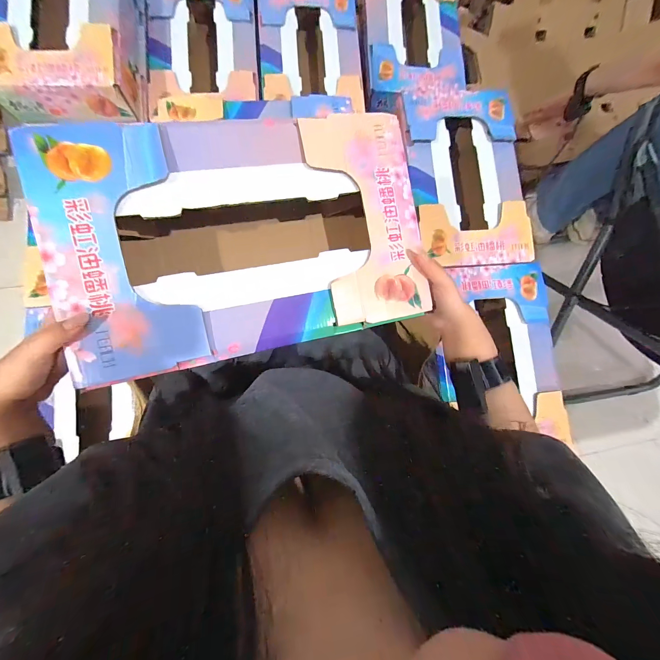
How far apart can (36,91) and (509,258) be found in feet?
3.29

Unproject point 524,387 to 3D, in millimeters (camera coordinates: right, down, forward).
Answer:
(394, 117, 603)

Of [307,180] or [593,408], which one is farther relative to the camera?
[593,408]

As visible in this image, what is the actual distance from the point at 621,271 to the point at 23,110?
4.386 feet

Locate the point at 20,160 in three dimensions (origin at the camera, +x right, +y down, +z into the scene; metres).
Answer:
(-0.283, -0.155, 0.271)

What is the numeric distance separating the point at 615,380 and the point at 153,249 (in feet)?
5.14

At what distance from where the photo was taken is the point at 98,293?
287mm

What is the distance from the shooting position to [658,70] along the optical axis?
704 mm

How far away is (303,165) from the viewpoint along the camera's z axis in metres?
0.34

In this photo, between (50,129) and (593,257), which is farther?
(593,257)

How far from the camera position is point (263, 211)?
15.76 inches

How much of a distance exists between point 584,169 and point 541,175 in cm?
10.0

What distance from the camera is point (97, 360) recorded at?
28.7cm

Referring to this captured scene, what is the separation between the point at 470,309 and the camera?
15.46 inches

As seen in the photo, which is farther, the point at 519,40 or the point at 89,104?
the point at 519,40

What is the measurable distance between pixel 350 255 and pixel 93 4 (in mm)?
804

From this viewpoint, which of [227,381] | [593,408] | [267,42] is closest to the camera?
[227,381]

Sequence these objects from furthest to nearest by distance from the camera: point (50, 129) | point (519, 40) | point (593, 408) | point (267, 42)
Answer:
1. point (593, 408)
2. point (519, 40)
3. point (267, 42)
4. point (50, 129)

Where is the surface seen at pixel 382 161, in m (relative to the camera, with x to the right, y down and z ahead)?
(0.064, -0.203, 0.359)

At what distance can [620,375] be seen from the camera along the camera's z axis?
1.13 meters

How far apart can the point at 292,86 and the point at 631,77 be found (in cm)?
86.6

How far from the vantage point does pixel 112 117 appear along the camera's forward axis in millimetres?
651

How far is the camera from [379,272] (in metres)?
0.36
